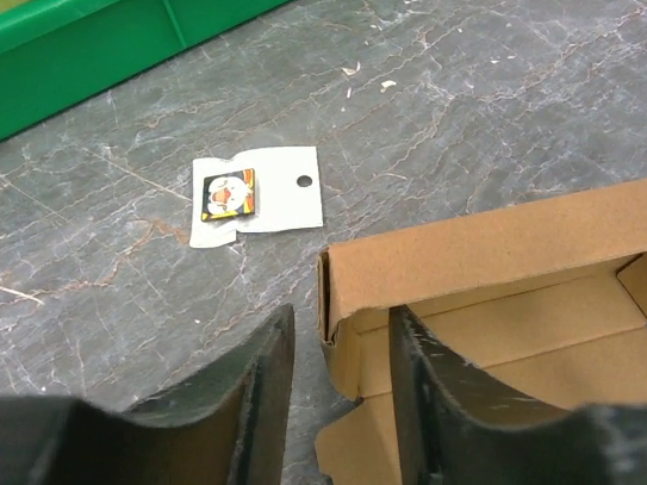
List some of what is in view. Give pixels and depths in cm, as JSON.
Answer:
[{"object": "small white card", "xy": [255, 196], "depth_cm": 22.7}]

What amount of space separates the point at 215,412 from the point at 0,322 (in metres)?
0.200

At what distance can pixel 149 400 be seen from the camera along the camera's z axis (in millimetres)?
77

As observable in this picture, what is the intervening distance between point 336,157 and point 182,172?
81mm

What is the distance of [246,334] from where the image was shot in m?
0.203

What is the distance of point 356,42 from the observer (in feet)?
0.946

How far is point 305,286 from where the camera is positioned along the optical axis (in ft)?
0.695

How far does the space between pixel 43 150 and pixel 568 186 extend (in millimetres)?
280

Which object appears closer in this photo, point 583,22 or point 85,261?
point 85,261

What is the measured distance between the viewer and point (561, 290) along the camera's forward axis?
0.197m

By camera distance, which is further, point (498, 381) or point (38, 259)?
point (38, 259)

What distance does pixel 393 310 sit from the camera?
0.458ft

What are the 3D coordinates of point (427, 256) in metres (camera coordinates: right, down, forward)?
(0.027, 0.004, 0.118)

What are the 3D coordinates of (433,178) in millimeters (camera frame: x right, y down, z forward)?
(55, -32, 234)

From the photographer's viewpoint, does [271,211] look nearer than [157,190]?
Yes

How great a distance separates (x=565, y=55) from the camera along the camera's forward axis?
267 mm

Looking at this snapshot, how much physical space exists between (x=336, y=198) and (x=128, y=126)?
13.0 centimetres

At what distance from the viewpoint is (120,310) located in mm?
215
